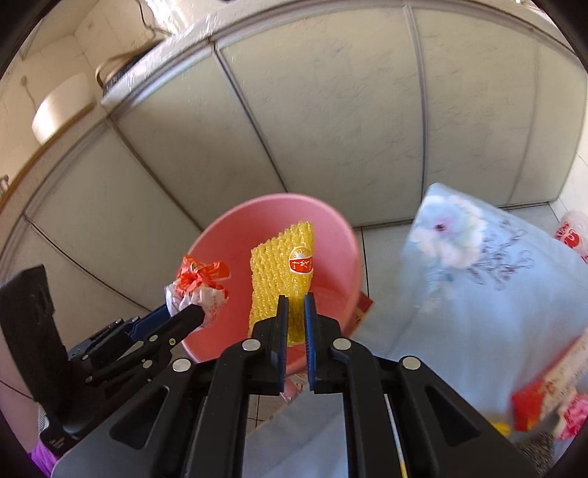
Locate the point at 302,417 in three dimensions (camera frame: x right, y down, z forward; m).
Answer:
(0.005, 0.135, 0.137)

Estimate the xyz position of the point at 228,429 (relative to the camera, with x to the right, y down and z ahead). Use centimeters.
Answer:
(-1.8, 4.9, 4.2)

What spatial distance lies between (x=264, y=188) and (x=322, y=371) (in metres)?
0.599

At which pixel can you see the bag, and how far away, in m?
(198, 287), 0.173 m

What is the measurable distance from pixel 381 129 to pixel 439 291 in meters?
0.419

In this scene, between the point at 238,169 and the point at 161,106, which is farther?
the point at 238,169

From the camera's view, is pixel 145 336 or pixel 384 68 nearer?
pixel 145 336

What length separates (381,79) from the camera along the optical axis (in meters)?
0.345

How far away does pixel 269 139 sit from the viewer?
493 millimetres

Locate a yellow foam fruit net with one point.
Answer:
[283,265]

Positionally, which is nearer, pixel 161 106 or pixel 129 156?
pixel 161 106

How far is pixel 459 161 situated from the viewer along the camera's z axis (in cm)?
46.4

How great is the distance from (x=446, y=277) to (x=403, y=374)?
0.141m

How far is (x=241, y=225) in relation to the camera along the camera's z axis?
0.306m

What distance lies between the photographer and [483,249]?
0.527 ft

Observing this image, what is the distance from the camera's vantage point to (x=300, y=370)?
15.4 centimetres

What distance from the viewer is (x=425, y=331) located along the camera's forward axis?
149mm

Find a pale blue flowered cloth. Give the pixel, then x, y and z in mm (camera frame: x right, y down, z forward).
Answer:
(477, 287), at (161, 39, 149)

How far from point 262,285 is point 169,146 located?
0.554 m

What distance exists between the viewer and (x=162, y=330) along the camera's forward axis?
0.417 ft
